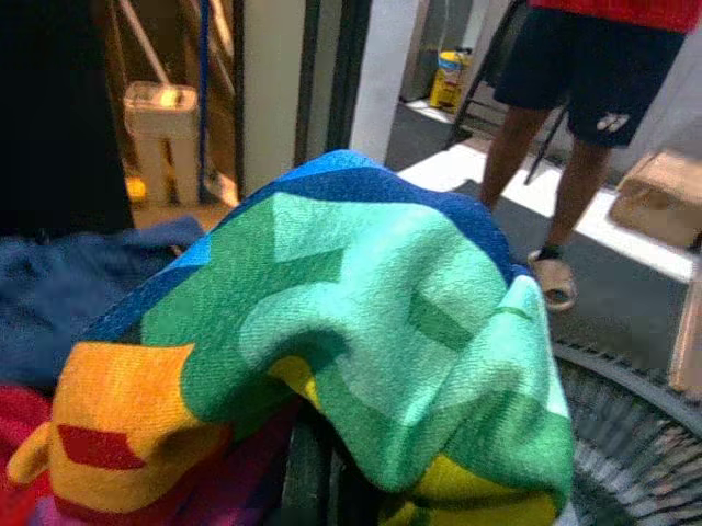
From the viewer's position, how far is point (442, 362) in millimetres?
67

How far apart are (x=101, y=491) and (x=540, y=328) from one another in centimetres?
8.1

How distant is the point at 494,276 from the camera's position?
7.1 cm

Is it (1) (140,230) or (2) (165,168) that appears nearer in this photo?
(1) (140,230)

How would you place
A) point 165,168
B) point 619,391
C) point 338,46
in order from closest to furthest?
point 619,391, point 338,46, point 165,168

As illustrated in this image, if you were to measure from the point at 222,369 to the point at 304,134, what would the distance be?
1.043 metres

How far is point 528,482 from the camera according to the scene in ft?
0.207

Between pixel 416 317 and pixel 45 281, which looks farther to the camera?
pixel 45 281

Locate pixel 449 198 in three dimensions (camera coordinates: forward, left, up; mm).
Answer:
(74, -16, 10)

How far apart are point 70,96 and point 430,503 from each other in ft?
1.500

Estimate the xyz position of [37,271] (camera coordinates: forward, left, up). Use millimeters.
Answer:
(367, 260, -11)

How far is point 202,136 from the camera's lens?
1300mm

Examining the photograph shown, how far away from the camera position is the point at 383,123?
1.255 meters

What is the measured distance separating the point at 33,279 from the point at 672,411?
0.443 meters

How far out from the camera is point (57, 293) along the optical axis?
1.162 ft

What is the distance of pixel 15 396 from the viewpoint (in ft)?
0.884

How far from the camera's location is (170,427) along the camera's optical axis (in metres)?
0.066

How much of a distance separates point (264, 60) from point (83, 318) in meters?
0.892

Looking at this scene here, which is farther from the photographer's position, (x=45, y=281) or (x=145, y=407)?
(x=45, y=281)

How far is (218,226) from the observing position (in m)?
0.077

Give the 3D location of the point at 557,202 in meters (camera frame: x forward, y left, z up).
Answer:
(1.235, -0.577, 0.156)

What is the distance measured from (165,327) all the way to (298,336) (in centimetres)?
2.3

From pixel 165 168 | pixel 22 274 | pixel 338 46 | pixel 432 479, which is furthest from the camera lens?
pixel 165 168
